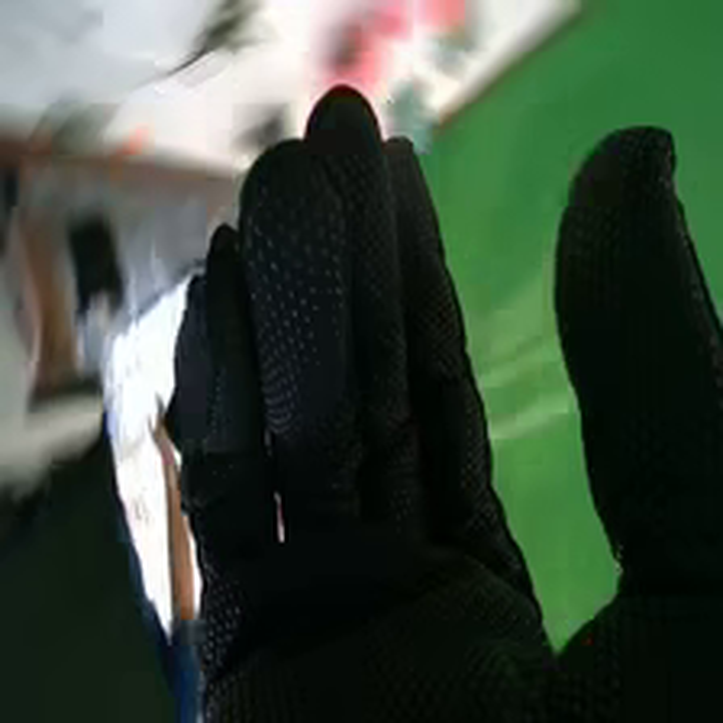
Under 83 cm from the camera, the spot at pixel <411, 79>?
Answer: yep
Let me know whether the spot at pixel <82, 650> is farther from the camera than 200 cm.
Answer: nope
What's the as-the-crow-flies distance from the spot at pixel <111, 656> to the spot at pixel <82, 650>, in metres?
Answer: roughly 0.055 m
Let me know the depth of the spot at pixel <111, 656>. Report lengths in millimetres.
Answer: roughly 771 mm
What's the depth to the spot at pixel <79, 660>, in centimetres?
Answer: roughly 72.8 cm
